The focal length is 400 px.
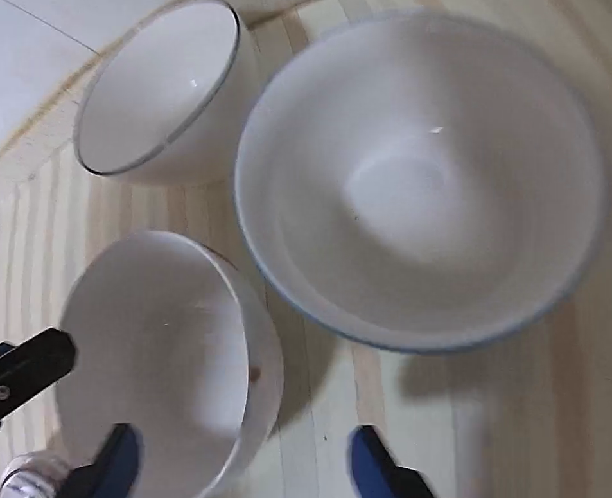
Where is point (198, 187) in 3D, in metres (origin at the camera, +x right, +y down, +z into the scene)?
(-0.059, -0.035, 0.213)

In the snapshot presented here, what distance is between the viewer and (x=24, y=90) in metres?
0.23

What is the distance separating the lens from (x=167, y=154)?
0.15 metres

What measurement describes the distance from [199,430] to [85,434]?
0.05m

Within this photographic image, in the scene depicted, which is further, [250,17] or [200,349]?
[250,17]

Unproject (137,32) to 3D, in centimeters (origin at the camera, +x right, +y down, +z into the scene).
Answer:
(-9.1, -13.5, 19.6)

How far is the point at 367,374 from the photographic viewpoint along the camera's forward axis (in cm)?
15.3

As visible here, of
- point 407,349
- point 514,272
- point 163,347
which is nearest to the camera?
point 407,349

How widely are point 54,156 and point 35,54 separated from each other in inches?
4.39

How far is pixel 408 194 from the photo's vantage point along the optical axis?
167mm

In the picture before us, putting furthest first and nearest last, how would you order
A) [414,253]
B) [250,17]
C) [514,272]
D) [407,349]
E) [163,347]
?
[250,17] > [163,347] > [414,253] > [514,272] > [407,349]

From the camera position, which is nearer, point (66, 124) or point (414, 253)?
point (414, 253)

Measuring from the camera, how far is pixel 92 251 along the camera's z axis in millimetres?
238

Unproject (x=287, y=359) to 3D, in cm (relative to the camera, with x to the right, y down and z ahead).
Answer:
(-0.8, 4.8, 16.8)

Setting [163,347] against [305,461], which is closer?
[305,461]

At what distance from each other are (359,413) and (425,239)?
76 millimetres

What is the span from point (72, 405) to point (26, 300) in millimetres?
175

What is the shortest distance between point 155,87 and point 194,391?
0.580 feet

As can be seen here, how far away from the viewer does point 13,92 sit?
0.749 ft

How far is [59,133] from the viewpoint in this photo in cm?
27.4

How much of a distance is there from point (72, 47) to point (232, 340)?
229 millimetres

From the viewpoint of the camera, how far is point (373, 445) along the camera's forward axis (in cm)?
9.4

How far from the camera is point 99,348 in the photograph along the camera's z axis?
0.517 ft
